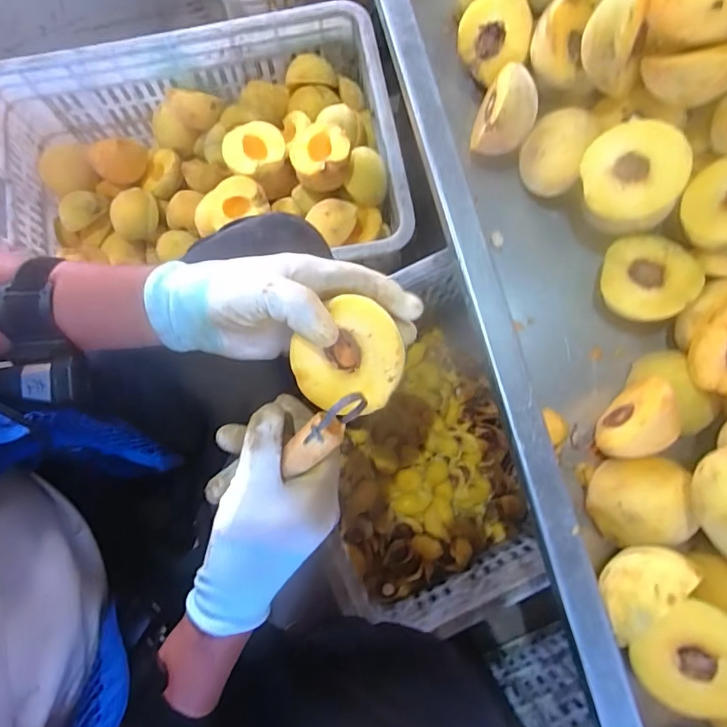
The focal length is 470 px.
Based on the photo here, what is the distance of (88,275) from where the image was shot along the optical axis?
31.7cm

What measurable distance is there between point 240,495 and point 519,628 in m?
0.63

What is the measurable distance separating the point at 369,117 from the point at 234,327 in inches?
18.79

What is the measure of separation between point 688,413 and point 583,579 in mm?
157

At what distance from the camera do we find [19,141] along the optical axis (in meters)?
0.66

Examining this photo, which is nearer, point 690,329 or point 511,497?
point 690,329

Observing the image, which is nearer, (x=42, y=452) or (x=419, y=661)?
(x=42, y=452)

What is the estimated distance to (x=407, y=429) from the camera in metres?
0.63

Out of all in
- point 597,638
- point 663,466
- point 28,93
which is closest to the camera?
point 597,638

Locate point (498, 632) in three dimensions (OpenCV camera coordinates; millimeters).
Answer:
(209, 418, 742)

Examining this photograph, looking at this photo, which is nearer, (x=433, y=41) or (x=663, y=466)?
(x=663, y=466)

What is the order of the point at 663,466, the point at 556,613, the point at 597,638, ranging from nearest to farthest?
the point at 597,638
the point at 663,466
the point at 556,613

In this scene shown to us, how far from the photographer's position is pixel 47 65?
60.7cm

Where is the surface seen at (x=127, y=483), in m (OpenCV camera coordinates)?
(-0.194, 0.098, 0.384)

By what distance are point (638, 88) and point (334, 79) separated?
41.7 centimetres

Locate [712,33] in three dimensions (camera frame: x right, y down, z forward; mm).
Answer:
(244, -231, 335)

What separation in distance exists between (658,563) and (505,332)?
7.48 inches

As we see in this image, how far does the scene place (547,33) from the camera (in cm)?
37.8

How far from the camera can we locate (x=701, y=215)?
37.4cm

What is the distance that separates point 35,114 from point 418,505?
781 millimetres

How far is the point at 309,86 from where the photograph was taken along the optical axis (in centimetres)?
64.6

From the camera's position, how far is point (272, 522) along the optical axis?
0.961ft

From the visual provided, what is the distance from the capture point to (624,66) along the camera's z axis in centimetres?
37.0
